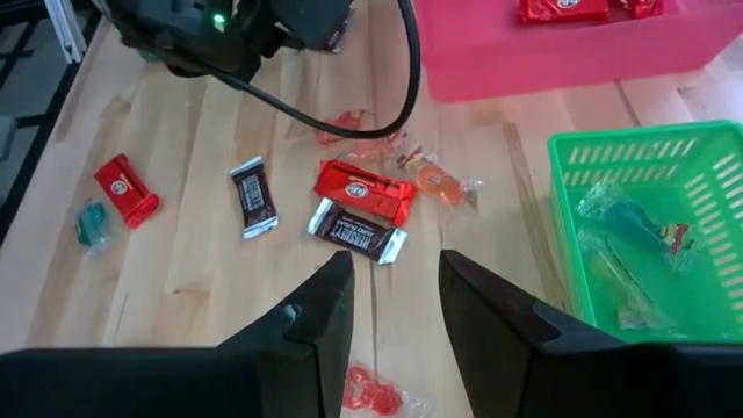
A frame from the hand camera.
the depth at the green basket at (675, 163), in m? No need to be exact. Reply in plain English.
Looking through the camera, the green basket at (675, 163) is about 0.26 m away.
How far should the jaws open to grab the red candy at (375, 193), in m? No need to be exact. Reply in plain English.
For the red candy at (375, 193), the width is 0.03 m.
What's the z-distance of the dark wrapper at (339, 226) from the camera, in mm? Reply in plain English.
The dark wrapper at (339, 226) has a depth from the camera of 301 mm.
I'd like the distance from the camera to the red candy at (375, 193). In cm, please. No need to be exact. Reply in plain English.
In camera coordinates, the red candy at (375, 193) has a depth of 30 cm.
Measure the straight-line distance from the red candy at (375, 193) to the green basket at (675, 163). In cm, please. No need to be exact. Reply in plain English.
The actual distance between the red candy at (375, 193) and the green basket at (675, 163) is close to 21 cm.
